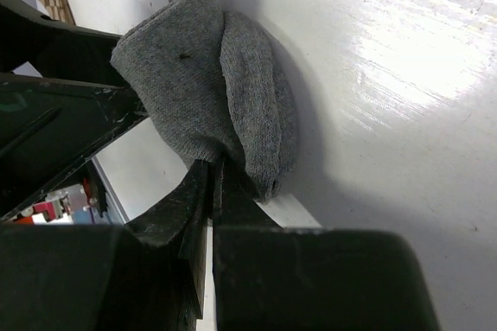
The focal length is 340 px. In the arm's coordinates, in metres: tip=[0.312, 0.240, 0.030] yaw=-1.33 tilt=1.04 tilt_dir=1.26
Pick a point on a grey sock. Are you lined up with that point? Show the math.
Grey sock: pixel (207, 114)
Spot straight below the gripper: (253, 151)
Error right in the image ≈ 0.001 m
Error up in the image ≈ 0.024 m
Image right, in the arm's axes = (cos(yaw), sin(yaw)) = (cos(-1.33), sin(-1.33)) = (0.238, -0.971)
Image up, in the arm's axes = (-sin(yaw), cos(yaw)) = (0.971, 0.238)
Move = error right × image right + error up × image up = 0.001 × (0.238, -0.971) + 0.024 × (0.971, 0.238) = (0.024, 0.005) m
Target = tip + move = (0.312, 0.240) + (0.024, 0.005) = (0.336, 0.245) m
Length of the move = √(0.024² + 0.005²) = 0.025 m
Lined up (within 0.02 m)? 0.025 ≥ 0.02, so no
